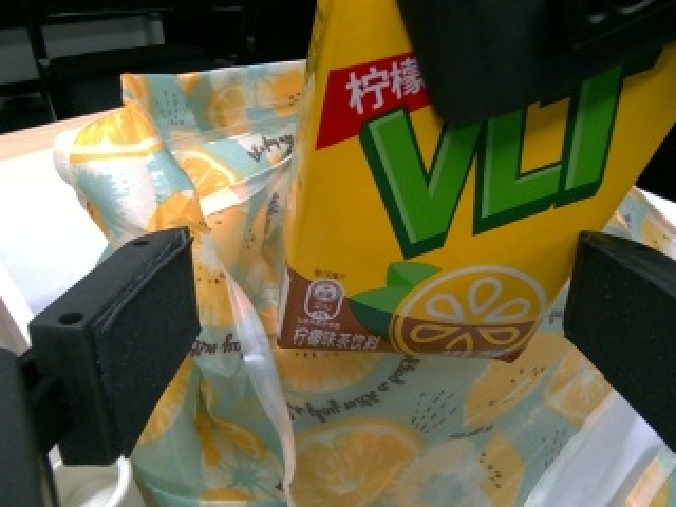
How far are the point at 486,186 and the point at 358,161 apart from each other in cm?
2.7

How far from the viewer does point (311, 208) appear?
9.0 centimetres

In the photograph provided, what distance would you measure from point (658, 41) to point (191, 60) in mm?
1234

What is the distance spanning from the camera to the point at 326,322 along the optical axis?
109 mm

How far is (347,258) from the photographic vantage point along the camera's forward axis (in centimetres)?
9.8

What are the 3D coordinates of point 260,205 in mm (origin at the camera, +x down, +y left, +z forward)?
(-19, 31, 184)

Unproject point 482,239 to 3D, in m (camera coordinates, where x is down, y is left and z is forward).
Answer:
(-0.003, -0.032, 0.099)

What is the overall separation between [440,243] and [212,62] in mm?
1208

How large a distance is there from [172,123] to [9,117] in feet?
6.106

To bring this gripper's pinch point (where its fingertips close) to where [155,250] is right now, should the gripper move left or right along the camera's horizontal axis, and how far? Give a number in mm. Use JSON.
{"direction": "left", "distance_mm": 47}

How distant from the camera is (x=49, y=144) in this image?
395 millimetres

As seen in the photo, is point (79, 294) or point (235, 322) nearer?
point (79, 294)

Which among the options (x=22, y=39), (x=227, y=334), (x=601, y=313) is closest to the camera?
(x=601, y=313)

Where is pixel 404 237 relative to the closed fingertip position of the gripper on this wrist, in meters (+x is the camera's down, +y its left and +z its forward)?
(-0.010, -0.001, -0.016)

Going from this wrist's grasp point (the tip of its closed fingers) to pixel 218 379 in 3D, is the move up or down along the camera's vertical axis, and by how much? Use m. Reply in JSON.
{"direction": "down", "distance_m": 0.029}

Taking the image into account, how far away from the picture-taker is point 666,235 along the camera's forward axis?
23.9 centimetres

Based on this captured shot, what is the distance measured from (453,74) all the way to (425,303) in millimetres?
55

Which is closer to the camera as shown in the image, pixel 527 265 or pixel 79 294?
pixel 79 294

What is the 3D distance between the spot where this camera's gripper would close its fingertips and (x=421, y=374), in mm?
48

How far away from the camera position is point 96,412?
65mm

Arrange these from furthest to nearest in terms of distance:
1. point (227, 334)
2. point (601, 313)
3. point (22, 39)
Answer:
point (22, 39)
point (227, 334)
point (601, 313)

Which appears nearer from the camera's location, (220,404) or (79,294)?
(79,294)

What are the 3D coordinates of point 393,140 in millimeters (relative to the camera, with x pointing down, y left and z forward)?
(-20, -10, 83)

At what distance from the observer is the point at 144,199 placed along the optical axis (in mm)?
133

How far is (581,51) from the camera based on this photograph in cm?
6.7

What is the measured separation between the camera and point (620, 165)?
0.093 metres
